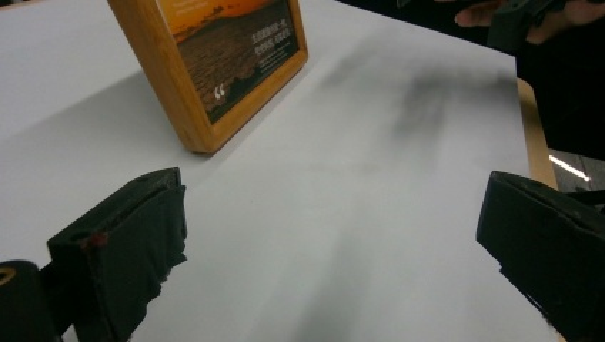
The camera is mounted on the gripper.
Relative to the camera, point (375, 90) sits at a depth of 31 centimeters.
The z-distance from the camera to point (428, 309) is 16 centimeters.
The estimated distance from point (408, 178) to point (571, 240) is 16 centimeters.
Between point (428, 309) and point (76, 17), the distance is 40 centimeters.
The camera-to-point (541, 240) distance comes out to 7 centimeters.
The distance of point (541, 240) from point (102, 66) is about 31 centimeters.
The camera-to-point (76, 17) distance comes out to 31 centimeters.
